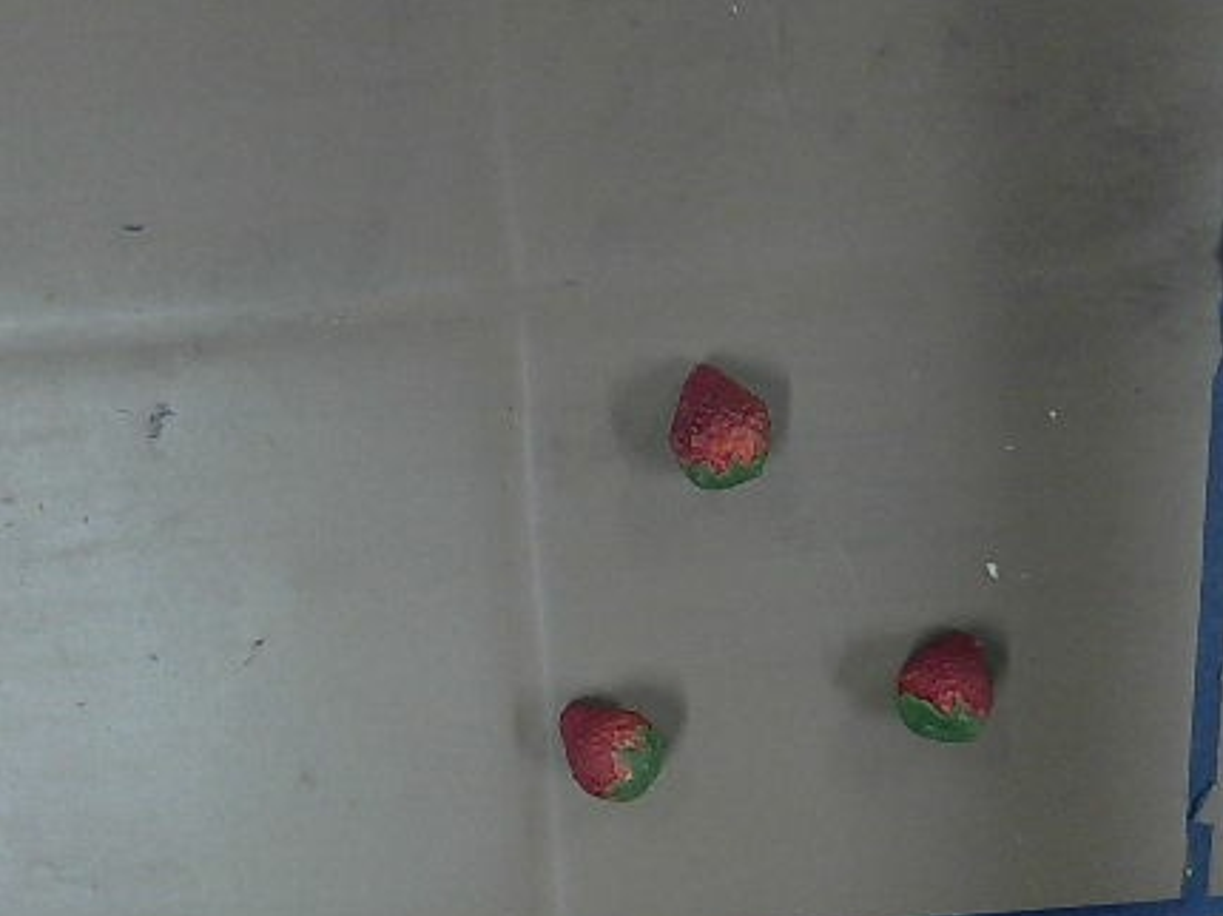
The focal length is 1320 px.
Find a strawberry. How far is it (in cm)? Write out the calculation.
Pixel: (721, 419)
Edge pixels: (705, 489), (736, 382)
Size in pixels = sqrt((736 - 705)^2 + (489 - 382)^2) = 111 px
Physical size: about 3.5 cm
Depth = focal length * physical size / size in pixels = 1320 * 3.5 / 111 = 41.6 cm
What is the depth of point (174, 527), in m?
0.44
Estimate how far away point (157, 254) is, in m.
0.42
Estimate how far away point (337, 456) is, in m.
0.44
